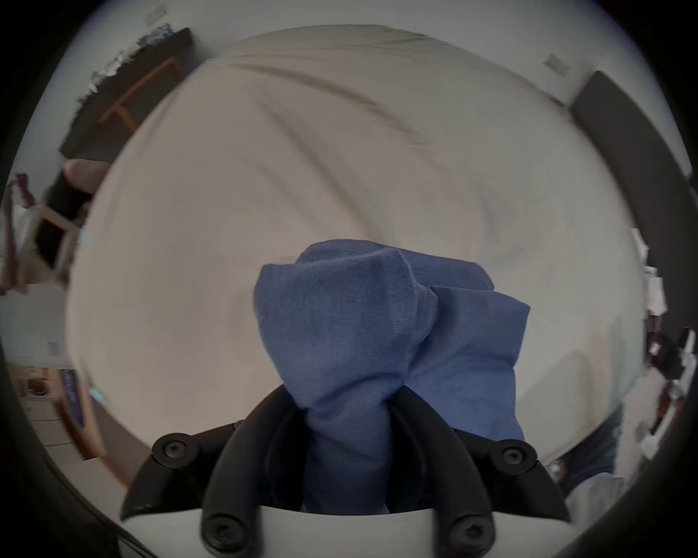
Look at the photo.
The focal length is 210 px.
range the surface at (x=233, y=269) to the surface at (x=192, y=349):
9cm
the surface at (x=516, y=214) distance to camera:
20cm
the surface at (x=358, y=166) vs the surface at (x=349, y=102) farther:
the surface at (x=349, y=102)
depth to the surface at (x=358, y=231):
19cm
real distance the surface at (x=358, y=231) to the surface at (x=358, y=166):
8cm
the surface at (x=233, y=269) depth:
18cm
